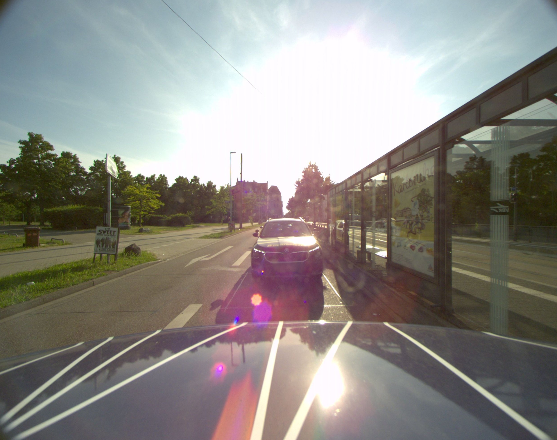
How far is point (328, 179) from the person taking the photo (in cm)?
1650

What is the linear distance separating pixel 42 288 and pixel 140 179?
4610cm

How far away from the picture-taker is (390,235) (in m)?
3.89

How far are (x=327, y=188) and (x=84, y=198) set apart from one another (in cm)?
4398

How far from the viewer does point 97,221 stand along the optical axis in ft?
79.0

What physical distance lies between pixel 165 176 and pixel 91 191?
14887 mm

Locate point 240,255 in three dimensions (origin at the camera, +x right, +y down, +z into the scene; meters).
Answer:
(-1.70, 1.63, 9.27)

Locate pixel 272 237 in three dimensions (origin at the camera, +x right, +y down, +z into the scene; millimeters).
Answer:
(-177, 598, 6860)

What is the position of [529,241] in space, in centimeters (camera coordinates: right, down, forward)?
(1418, 121, 1124)

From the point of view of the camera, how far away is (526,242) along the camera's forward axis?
11.3m

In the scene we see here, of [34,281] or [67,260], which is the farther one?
[67,260]

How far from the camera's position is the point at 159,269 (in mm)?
7145

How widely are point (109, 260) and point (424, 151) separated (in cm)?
863

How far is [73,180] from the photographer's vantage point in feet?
114

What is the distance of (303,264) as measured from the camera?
172 inches

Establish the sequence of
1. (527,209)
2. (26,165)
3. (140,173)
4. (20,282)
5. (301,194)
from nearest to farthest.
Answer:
(20,282), (301,194), (527,209), (26,165), (140,173)

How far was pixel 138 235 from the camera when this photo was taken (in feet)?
56.1

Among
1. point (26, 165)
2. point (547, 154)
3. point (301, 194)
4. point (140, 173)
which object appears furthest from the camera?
point (140, 173)

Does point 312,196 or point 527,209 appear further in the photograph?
point 527,209

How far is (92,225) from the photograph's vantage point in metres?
23.9

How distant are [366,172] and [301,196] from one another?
39.5 ft

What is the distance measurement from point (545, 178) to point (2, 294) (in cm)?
3368

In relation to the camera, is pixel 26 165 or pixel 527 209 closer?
pixel 527 209
